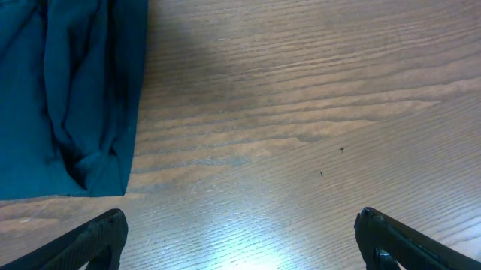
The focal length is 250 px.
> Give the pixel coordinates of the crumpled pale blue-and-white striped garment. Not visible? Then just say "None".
None
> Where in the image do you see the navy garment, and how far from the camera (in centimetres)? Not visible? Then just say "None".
column 68, row 97, 17 cm
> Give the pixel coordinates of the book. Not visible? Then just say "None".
None
